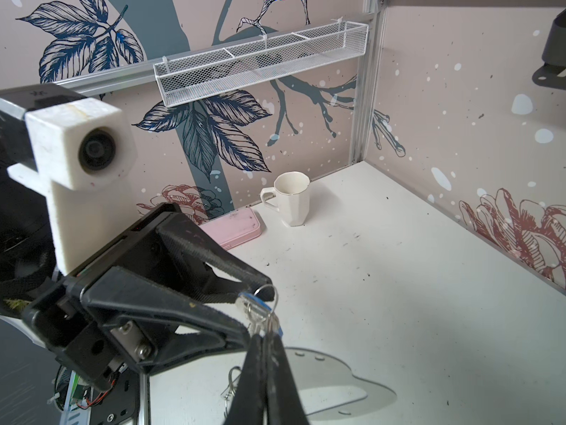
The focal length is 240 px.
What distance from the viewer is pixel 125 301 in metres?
0.108

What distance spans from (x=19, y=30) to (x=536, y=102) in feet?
2.867

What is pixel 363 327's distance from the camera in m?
0.436

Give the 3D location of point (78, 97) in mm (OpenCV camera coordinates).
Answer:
(-93, -49, 101)

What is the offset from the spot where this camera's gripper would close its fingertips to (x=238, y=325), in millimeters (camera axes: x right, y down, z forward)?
(-13, -1, 14)

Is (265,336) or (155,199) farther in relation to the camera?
(155,199)

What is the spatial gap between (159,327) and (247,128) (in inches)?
22.52

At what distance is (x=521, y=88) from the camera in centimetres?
44.3

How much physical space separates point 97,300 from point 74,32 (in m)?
0.522

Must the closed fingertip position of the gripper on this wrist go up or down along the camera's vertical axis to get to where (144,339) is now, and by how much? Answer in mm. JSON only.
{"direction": "down", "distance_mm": 18}

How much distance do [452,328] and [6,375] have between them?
0.804 m

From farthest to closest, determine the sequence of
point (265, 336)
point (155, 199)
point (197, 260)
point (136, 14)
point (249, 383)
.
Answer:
point (155, 199), point (136, 14), point (197, 260), point (265, 336), point (249, 383)

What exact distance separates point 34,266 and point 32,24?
0.461 meters

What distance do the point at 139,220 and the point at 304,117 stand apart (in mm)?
621

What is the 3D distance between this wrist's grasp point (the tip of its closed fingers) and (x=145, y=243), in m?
0.095

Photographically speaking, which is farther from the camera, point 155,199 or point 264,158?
point 264,158

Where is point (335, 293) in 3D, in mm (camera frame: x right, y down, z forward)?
(101, 150, 483)

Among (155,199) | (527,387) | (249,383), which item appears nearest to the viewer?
(249,383)

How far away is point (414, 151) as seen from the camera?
672 mm

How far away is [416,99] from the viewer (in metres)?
0.615

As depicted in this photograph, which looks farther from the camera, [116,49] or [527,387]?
[116,49]

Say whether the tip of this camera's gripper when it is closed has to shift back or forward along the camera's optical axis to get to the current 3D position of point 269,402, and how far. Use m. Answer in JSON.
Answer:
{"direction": "back", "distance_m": 0.030}

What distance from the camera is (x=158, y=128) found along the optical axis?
1.758 ft

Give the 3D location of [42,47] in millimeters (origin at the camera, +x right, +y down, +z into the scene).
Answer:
(-420, -269, 380)

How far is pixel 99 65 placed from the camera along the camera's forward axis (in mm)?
427

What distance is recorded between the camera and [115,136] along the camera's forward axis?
110 mm

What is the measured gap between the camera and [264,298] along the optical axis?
134mm
